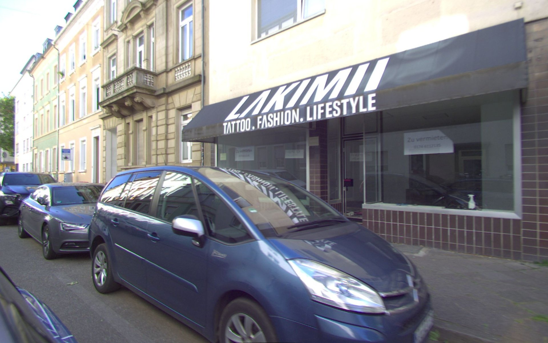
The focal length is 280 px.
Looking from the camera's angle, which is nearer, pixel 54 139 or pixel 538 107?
pixel 538 107

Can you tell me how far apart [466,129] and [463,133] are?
150 millimetres

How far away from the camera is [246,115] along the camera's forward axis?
6.78m

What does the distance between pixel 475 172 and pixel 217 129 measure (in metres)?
12.5

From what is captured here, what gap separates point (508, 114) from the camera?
23.1 ft

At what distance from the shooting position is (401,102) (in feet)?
14.6

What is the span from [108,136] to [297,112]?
45.8 ft

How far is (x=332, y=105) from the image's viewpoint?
523 centimetres

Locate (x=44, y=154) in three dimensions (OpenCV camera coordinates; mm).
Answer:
(-20016, -1404, 25350)

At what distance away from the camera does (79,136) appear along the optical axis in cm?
1895

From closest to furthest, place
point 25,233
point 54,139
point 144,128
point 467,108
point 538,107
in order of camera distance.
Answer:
point 538,107 < point 25,233 < point 467,108 < point 144,128 < point 54,139

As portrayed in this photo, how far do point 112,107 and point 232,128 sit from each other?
361 inches

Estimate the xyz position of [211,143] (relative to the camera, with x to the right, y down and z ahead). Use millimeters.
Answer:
(-1943, -893, 9508)

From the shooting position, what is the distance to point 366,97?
16.1ft

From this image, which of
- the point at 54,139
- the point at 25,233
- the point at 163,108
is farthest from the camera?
the point at 54,139

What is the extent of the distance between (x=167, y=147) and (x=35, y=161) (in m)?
26.0

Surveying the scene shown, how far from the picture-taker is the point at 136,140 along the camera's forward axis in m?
13.3

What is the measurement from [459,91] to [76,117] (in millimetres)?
22318

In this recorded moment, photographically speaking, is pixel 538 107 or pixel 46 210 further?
pixel 46 210

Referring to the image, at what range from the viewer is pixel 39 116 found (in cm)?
2746

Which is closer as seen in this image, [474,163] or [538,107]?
[538,107]

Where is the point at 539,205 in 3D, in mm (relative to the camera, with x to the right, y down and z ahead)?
(4071, 519, 4305)

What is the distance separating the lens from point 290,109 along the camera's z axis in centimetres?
590
